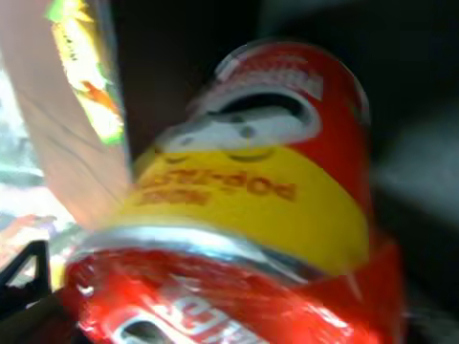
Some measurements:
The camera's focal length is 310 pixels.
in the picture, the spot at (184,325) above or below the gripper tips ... below
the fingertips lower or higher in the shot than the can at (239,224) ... lower
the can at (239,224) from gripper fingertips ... 4 centimeters
